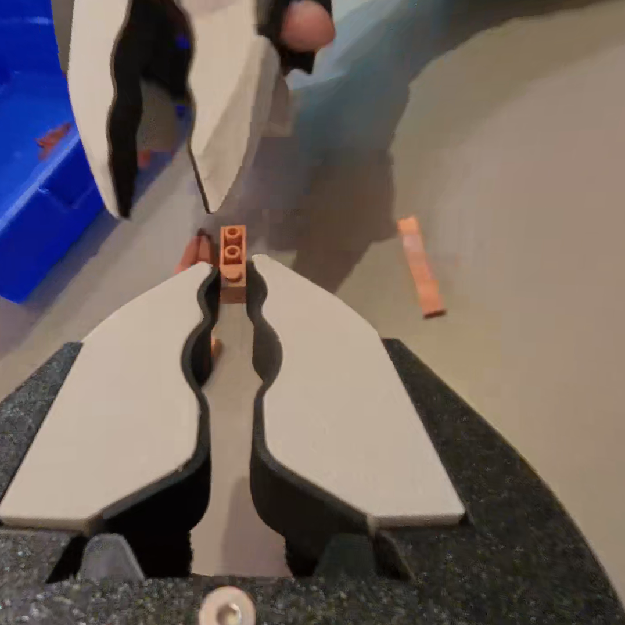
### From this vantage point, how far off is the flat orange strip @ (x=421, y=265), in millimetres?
199

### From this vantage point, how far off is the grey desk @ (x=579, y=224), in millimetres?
196

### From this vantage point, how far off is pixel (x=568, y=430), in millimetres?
163

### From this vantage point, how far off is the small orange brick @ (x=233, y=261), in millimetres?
137

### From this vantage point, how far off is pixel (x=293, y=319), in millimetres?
101

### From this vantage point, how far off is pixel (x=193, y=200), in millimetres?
259

